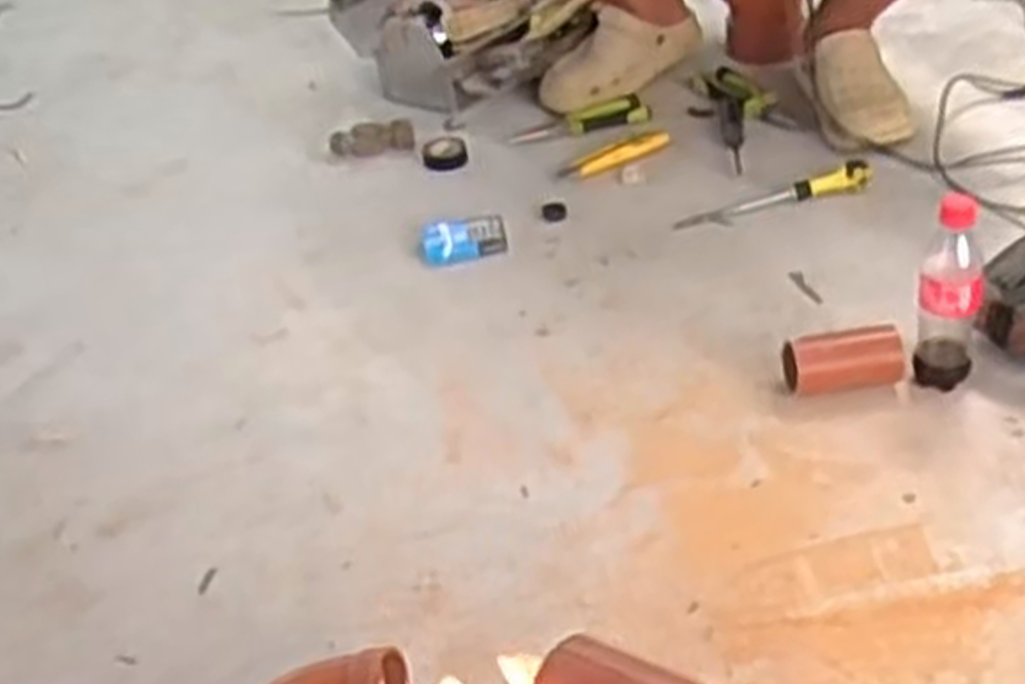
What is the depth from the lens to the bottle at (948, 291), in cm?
123.0
